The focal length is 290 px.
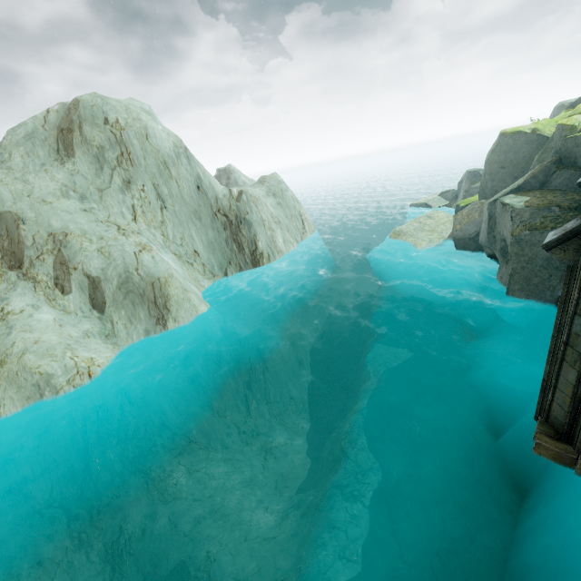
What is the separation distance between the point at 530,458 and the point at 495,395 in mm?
2954

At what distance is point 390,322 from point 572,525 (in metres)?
14.1

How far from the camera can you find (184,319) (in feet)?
54.9

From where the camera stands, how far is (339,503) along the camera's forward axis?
34.0 ft

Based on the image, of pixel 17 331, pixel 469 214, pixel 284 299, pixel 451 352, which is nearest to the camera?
pixel 17 331

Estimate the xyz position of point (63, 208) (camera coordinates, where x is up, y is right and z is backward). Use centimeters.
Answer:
(471, -1303, -1664)

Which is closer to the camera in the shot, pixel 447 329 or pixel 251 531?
pixel 251 531

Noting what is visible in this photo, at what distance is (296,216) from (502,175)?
16.8 metres

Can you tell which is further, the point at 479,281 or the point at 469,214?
the point at 469,214

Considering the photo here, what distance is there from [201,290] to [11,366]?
34.8 feet

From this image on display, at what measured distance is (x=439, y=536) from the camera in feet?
29.1

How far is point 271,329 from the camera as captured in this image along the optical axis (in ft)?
70.1

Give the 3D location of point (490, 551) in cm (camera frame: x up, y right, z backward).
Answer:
(-746, 572, -830)

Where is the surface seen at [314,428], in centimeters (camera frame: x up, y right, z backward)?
(-908, 158, -1905)

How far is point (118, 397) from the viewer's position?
13352 millimetres

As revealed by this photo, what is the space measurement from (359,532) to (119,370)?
40.2ft

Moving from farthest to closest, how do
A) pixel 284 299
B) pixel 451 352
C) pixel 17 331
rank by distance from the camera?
pixel 284 299 > pixel 451 352 > pixel 17 331

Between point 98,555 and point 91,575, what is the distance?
587 millimetres

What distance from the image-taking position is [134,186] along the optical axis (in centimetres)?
1955

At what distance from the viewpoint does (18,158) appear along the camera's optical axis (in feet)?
56.6

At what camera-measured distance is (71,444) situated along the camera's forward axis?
12.4 meters

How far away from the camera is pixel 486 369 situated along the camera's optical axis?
13.4 m

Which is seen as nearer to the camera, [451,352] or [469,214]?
[451,352]
